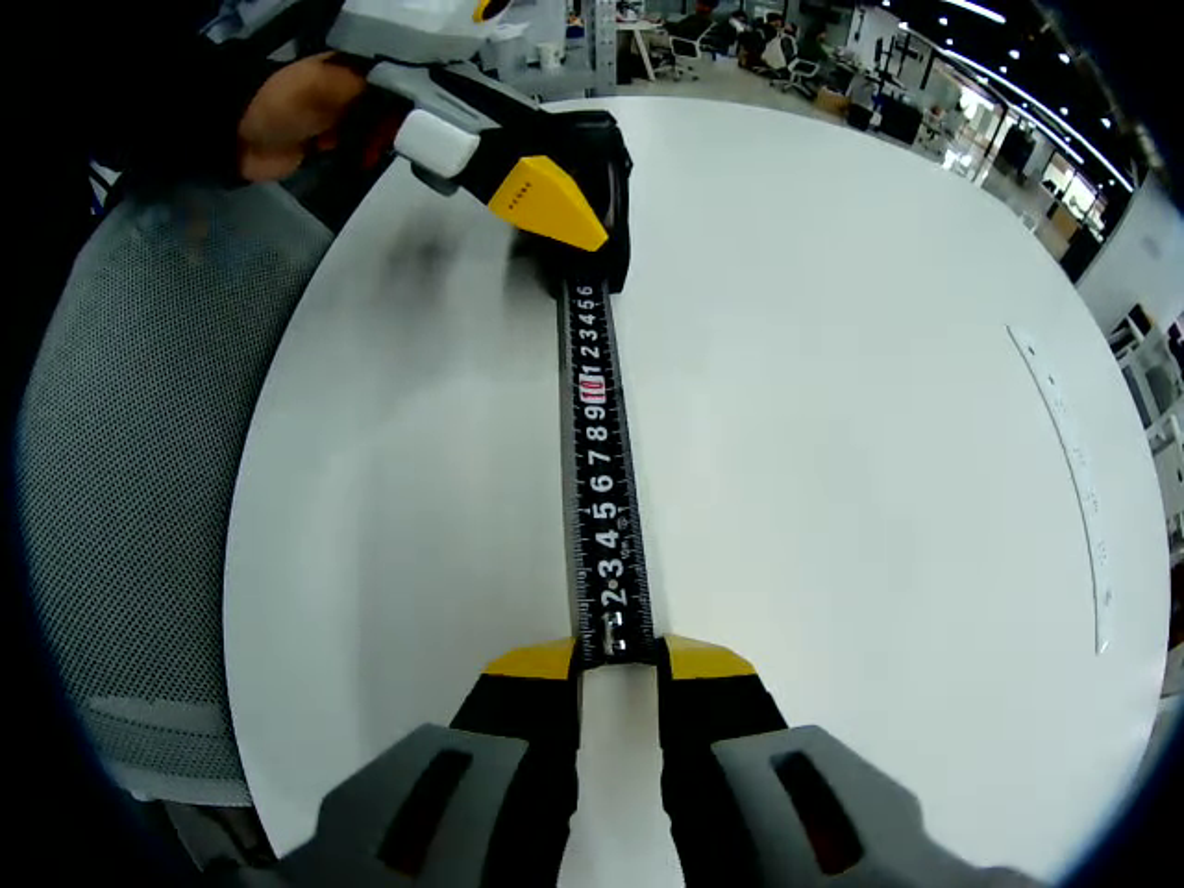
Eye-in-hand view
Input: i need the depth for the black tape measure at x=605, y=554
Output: Approx. 4.7in.
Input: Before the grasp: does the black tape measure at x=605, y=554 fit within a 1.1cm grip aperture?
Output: No.
